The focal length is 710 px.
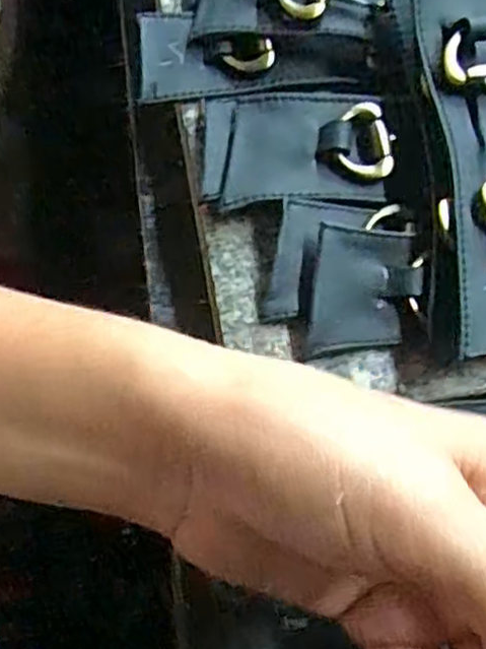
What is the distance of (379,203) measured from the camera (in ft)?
0.811

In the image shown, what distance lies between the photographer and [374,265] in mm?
234

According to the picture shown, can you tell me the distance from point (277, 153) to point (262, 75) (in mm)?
40

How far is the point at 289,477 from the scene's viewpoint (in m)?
0.147

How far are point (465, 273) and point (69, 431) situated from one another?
127 mm

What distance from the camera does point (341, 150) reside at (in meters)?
0.246

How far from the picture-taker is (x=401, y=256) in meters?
0.237

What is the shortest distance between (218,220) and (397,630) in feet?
0.466

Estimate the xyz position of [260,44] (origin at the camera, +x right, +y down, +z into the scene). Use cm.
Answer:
(0.5, -9.9, 26.6)

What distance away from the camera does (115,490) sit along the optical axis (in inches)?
7.40

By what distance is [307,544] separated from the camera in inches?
5.89

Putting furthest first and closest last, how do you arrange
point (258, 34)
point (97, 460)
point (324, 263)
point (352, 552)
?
point (258, 34)
point (324, 263)
point (97, 460)
point (352, 552)

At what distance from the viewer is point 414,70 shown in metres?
0.261

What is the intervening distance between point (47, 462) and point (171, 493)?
0.149ft

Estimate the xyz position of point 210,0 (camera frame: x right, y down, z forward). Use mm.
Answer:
(-13, -117, 273)

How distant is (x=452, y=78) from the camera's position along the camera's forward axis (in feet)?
0.786

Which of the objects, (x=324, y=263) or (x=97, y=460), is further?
(x=324, y=263)

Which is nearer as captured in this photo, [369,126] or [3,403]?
[3,403]

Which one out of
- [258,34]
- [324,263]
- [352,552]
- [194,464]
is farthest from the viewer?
[258,34]

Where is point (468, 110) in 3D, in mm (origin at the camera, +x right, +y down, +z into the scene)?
(71, -67, 241)

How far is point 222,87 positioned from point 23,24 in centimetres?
19.3

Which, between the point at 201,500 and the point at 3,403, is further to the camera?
the point at 3,403

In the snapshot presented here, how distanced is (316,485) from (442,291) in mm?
103
